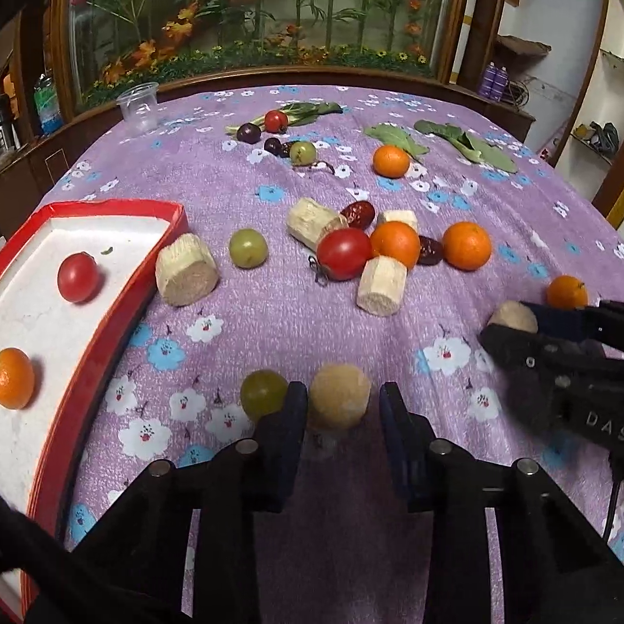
Would the red tomato at 343,252 have a smaller row number than the green grape at 263,389 in an image array where row 0 is the top?
Answer:
Yes
Of the two upright gridlines in a rule-of-thirds overlay, which one, right or left, is more distant from the small orange at 466,241?
Answer:
Left
First claim: the green grape at 263,389 is nearer the camera than the small orange at 466,241. Second claim: the small orange at 466,241 is nearer the camera than the green grape at 263,389. Which is true, the first claim or the second claim?
Answer:
The first claim
If the photo were rotated 360 degrees, which side would the small orange at 466,241 end up on, right or left?
Answer:
Right
Does the small orange at 466,241 fail to be farther from the lens than the green grape at 263,389?
Answer:
No
Scanning the photo bottom row first and moving up, which gets encountered earlier, the green grape at 263,389 or the red tomato at 343,252?
Answer:
The green grape
